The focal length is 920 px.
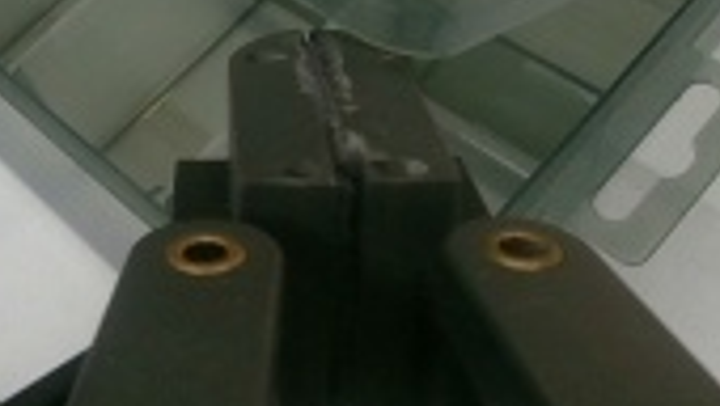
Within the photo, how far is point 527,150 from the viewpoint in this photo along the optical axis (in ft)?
0.667

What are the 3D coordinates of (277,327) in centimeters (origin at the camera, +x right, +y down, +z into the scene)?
(-0.6, 0.9, 6.8)

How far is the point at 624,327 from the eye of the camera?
0.070 meters

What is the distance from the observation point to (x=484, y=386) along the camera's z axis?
0.228 feet

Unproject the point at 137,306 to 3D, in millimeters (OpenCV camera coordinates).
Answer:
(-17, 8, 68)

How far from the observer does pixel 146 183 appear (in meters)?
0.213

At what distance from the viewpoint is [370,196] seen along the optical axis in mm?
80

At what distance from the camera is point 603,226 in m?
0.197

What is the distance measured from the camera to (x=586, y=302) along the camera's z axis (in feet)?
0.239

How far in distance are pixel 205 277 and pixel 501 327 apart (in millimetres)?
23

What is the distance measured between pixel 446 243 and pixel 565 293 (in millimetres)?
10

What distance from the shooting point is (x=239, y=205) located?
0.082m

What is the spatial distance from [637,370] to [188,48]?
0.585 ft

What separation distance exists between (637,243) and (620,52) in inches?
1.76

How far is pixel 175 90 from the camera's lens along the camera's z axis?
22.4 cm

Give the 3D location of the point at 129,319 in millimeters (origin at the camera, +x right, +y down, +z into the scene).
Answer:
(-17, 8, 67)
